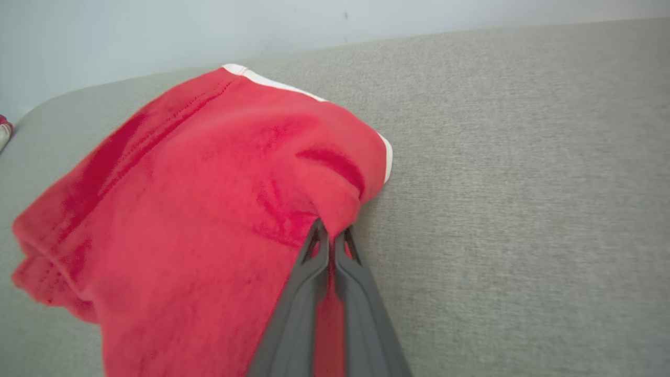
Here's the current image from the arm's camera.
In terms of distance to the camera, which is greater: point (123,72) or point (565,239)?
point (123,72)
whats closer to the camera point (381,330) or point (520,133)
point (381,330)
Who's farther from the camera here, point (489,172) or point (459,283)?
point (489,172)
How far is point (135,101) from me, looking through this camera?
28.6 centimetres
